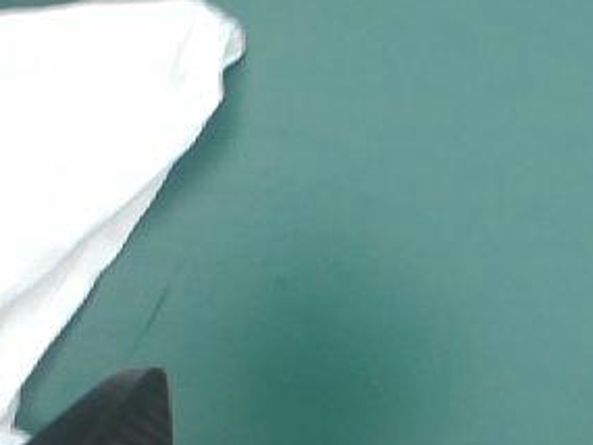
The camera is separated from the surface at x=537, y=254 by 33 centimeters.
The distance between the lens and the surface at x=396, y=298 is 33 centimeters.
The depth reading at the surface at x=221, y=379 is 33 centimeters.
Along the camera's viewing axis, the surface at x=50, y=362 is 33 centimeters out.
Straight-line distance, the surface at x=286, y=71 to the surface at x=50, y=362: 12 centimeters.
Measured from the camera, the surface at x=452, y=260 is 33 centimeters away.
